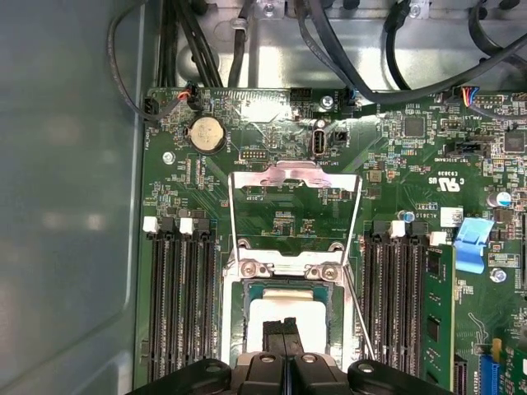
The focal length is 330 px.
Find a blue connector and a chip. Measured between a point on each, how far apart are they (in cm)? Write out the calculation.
Blue connector: at (474, 230), depth ≈ 18.2 cm
Chip: at (515, 139), depth ≈ 18.9 cm
Gap across the image ≈ 6.0 cm
Depth gap = 18.9 − 18.2 = 0.7 cm
Straight-line distance = √(gap across the image² + depth gap²) = √(6.0² + 0.7²) = 6.0 cm
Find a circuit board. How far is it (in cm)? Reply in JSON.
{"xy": [431, 160], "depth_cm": 19.1}
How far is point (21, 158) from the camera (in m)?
0.108
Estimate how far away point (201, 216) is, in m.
0.194
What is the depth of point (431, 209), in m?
0.190
